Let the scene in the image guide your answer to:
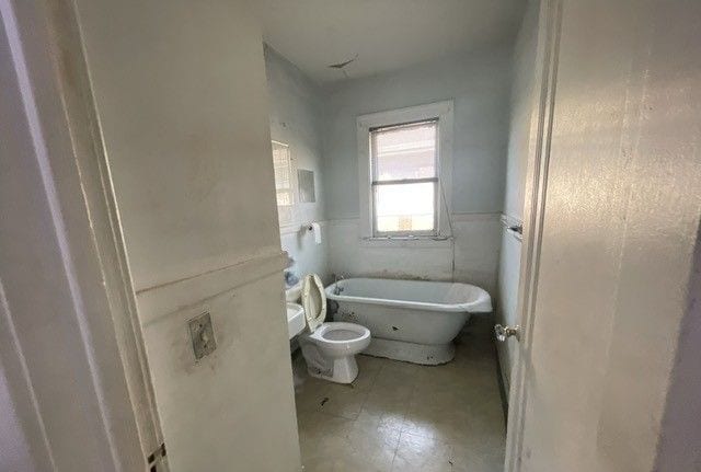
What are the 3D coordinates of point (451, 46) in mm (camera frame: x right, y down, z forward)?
(880, -1646, 2186)

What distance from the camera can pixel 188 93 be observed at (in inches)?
25.4

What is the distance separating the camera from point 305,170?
2.54 metres

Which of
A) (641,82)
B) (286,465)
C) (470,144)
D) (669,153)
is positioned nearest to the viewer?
(669,153)

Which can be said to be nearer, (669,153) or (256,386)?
(669,153)

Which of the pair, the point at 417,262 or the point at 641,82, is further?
the point at 417,262

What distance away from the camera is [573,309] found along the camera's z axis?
0.51 m

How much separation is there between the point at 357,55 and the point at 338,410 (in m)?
2.86

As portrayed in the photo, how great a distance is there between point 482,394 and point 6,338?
2.33m

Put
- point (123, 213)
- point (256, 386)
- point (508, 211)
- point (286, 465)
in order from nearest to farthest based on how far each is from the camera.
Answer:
point (123, 213) → point (256, 386) → point (286, 465) → point (508, 211)

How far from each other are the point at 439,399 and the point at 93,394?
202 centimetres

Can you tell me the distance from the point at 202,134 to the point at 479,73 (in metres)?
2.56

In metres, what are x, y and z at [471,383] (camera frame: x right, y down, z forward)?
(0.95, 1.15, 1.96)

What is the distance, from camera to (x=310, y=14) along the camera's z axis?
1720 mm

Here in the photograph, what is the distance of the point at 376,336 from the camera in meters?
2.40

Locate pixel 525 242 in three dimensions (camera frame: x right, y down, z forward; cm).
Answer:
(60, 2, 87)

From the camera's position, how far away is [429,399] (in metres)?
1.84

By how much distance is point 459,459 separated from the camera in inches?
55.5

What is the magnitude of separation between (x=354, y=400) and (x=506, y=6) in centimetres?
299

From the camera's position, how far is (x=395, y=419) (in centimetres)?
168

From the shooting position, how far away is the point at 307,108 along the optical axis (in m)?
2.55

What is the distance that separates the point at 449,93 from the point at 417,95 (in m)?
0.29
